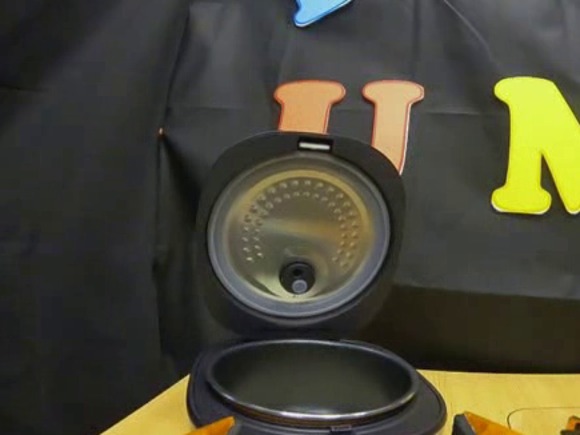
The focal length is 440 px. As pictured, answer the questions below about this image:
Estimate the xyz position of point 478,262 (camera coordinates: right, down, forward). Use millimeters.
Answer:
(331, 88, 690)

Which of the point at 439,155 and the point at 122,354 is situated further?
the point at 122,354

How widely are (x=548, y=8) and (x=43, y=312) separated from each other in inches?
49.01

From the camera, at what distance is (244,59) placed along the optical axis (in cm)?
92.0

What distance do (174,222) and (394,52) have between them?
625 mm

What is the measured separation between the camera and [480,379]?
639 mm

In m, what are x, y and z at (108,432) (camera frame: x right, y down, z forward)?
(-0.239, 0.292, 0.429)

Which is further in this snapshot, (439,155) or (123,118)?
(123,118)

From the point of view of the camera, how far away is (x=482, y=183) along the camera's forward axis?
0.70m

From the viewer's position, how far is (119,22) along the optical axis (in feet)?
2.77

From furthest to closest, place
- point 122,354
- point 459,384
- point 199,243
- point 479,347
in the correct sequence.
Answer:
1. point 122,354
2. point 479,347
3. point 459,384
4. point 199,243

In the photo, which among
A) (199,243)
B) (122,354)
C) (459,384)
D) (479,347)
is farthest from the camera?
(122,354)

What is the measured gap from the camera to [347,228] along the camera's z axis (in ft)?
1.48

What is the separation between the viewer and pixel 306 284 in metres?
0.45

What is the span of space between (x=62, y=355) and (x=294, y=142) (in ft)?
2.45

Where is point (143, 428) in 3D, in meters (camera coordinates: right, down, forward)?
(-0.197, 0.293, 0.450)

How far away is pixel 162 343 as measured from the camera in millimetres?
919

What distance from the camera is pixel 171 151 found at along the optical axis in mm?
926

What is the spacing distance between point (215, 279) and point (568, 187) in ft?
2.00

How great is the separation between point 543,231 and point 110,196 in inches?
34.17

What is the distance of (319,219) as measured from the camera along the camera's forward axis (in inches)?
17.49

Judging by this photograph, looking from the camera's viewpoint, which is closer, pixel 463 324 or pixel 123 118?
pixel 463 324

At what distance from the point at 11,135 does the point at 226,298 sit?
653 millimetres
